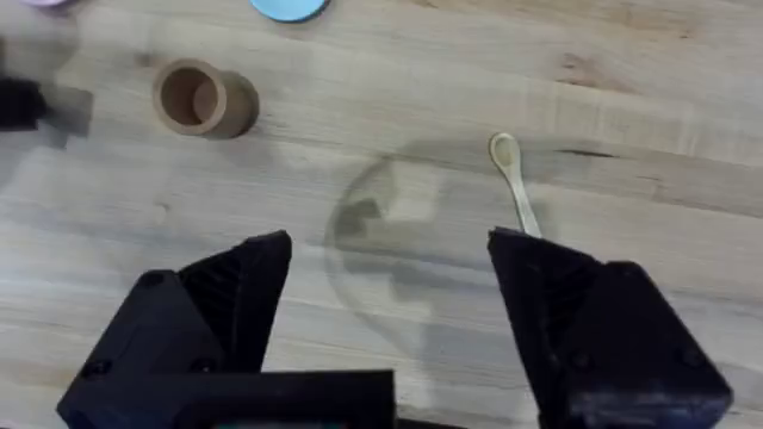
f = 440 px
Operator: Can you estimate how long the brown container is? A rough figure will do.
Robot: 84 mm
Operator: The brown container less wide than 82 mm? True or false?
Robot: true
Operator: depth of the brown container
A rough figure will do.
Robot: 394 mm
